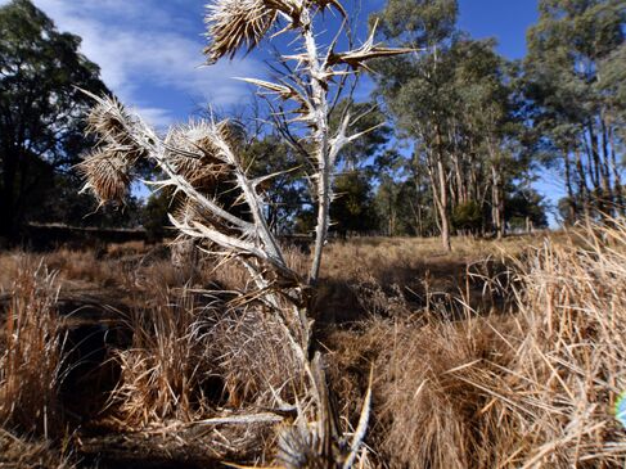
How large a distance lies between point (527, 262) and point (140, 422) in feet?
11.0

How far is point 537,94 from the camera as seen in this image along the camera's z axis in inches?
805

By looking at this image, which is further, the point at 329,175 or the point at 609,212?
the point at 609,212

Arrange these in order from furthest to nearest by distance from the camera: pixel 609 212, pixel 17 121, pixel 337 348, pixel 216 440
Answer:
pixel 17 121 > pixel 337 348 > pixel 216 440 > pixel 609 212

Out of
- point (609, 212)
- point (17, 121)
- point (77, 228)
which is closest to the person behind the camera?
point (609, 212)

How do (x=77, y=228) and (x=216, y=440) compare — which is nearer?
(x=216, y=440)

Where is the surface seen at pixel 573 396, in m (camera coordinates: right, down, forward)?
(1.16, 0.73, 1.92)

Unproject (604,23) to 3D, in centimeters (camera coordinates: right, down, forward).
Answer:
(1353, -988, 2012)

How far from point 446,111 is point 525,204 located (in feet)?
69.4

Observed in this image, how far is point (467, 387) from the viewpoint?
8.76 feet

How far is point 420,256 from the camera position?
14052 millimetres

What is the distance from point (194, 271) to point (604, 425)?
186 inches

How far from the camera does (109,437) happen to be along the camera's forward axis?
3.11 meters

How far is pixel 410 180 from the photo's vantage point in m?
36.7

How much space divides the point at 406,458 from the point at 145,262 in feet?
21.4

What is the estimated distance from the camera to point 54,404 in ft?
9.46

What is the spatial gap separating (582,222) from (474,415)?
53.3 inches

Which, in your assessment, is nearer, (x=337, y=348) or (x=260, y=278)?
(x=260, y=278)

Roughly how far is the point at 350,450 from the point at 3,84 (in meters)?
19.6

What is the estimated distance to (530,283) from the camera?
8.37ft

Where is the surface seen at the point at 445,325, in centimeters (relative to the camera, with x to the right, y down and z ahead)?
(96, 67, 304)

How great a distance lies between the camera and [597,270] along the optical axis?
7.03 feet

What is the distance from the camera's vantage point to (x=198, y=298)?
4.88 m
